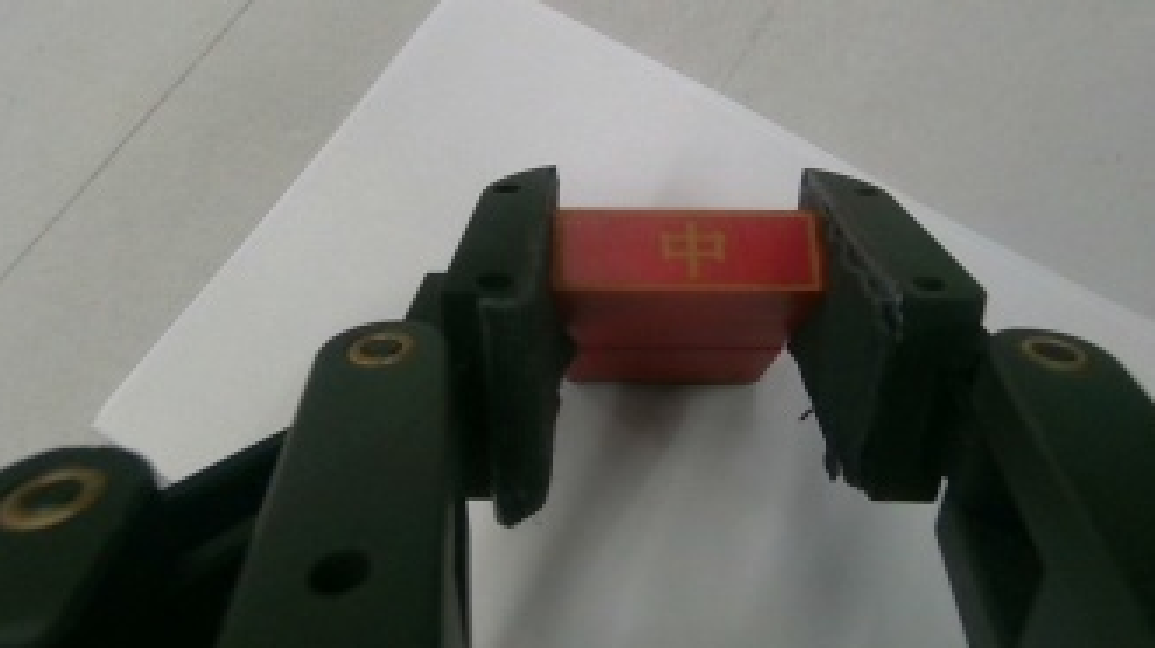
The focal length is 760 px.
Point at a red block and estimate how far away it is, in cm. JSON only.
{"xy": [684, 285], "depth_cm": 8.2}
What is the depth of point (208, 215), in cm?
13.8
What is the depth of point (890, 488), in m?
0.083
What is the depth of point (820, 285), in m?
0.085
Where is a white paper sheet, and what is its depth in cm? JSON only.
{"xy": [712, 597], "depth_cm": 11.9}
